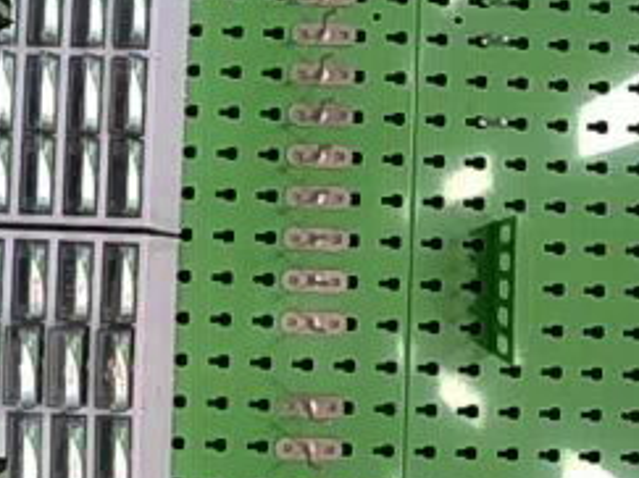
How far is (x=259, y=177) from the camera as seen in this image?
682 mm

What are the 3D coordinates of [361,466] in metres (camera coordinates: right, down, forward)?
(0.049, 0.271, 0.674)

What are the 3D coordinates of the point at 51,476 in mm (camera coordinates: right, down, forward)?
(-246, 219, 503)

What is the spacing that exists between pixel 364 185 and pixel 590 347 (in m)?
0.335

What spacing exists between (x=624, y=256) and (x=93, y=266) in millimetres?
605

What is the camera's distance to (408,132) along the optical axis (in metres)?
0.693

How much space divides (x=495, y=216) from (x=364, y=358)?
0.233 meters

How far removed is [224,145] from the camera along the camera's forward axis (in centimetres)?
68.0

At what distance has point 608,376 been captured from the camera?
0.694m

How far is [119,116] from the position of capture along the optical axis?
1.722ft

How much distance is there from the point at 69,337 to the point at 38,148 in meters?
0.179

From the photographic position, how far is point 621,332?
69.7cm

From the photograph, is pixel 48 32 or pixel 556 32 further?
pixel 556 32

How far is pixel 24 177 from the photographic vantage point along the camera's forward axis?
1.701ft

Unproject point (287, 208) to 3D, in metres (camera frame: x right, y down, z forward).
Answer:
(-0.039, -0.036, 0.681)

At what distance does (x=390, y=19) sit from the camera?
697mm

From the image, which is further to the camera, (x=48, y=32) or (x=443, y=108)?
(x=443, y=108)

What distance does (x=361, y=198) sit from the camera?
0.686 m

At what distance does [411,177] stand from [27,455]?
503 mm

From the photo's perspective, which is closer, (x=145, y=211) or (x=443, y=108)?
(x=145, y=211)

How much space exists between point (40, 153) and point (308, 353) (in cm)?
36.5
